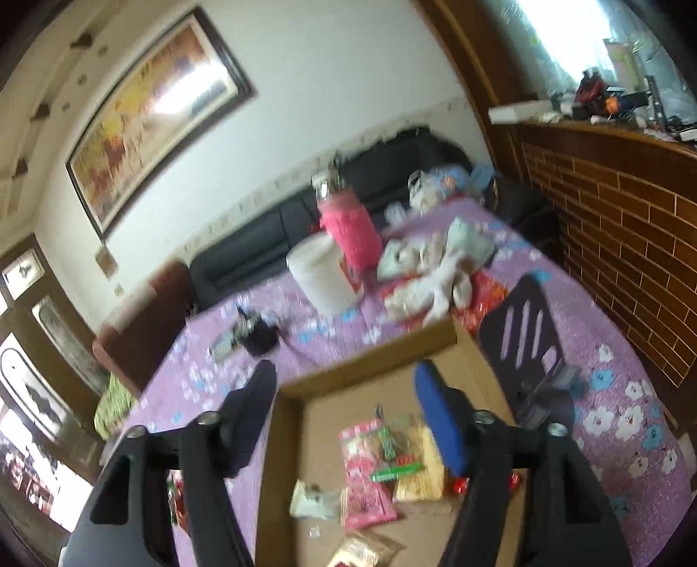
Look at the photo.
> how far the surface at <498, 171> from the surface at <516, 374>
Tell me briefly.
I'd say 1436 millimetres.
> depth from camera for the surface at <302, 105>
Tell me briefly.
Somewhere near 1274 millimetres.
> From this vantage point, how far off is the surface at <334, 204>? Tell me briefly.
The camera is 424 millimetres from the surface at <334, 204>.
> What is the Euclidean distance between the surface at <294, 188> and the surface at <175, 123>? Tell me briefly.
Roughly 1009 millimetres in a straight line.
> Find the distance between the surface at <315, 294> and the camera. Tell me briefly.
Roughly 396 millimetres.
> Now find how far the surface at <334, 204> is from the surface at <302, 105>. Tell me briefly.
I get 1296 millimetres.
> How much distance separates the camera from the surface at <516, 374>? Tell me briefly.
That's 124 millimetres.
